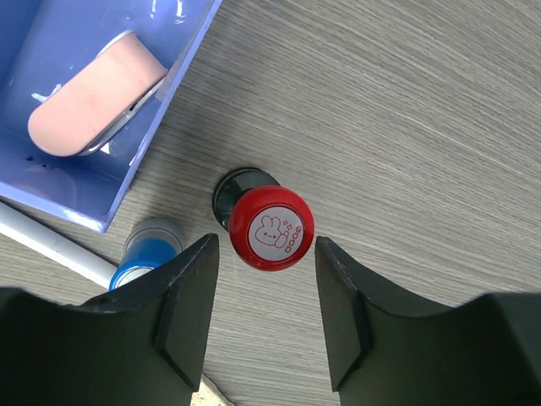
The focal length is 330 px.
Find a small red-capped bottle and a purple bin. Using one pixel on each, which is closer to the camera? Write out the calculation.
Small red-capped bottle: pixel (267, 220), depth: about 13.6 cm
Purple bin: pixel (51, 38), depth: about 16.2 cm
Depths: 13.6 < 16.2
Closer to the camera: small red-capped bottle
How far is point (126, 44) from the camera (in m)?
0.14
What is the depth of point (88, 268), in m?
0.18
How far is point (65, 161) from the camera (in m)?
0.17
